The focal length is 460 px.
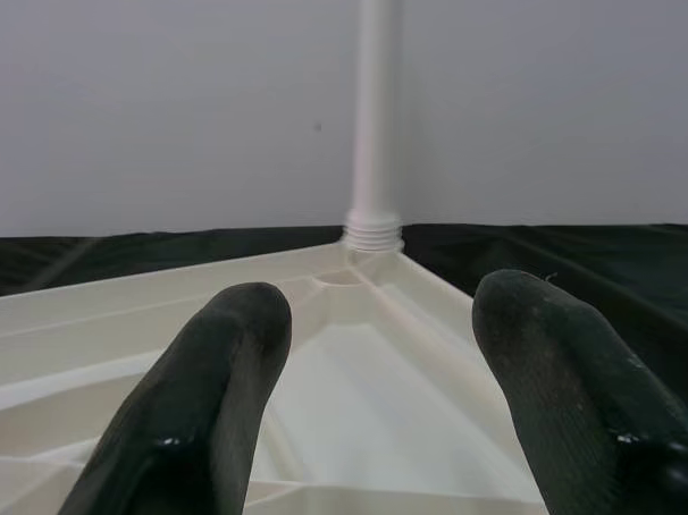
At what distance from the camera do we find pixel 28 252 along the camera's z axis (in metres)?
0.51

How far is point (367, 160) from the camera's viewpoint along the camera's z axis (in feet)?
1.27

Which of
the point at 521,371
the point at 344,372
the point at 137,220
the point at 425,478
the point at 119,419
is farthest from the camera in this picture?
the point at 137,220

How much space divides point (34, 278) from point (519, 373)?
20.01 inches

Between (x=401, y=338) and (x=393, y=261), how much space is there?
8.6 cm

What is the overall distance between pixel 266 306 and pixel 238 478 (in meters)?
0.03

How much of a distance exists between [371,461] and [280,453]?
51 mm

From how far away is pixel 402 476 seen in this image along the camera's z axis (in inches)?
9.66

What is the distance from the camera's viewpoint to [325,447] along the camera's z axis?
0.27 meters

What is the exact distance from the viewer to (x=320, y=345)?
0.35 meters

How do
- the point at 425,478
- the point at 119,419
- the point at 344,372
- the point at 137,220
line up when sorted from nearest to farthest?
the point at 119,419 < the point at 425,478 < the point at 344,372 < the point at 137,220

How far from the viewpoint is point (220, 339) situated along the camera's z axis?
7.0 centimetres

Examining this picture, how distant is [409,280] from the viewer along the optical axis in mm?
374

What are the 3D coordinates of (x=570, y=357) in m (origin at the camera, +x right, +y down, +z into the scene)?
(0.033, 0.015, 0.066)

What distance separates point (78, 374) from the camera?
11.35 inches

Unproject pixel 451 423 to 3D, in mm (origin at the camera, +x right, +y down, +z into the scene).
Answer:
(64, 99, 273)

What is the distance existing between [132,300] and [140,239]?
245mm

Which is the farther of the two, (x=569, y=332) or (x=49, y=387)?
(x=49, y=387)

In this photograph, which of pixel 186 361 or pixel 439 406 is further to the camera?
pixel 439 406

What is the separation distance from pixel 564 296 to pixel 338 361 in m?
0.27

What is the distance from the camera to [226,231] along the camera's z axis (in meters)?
0.56

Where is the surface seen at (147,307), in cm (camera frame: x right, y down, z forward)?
(-13.5, 3.5, 31.6)
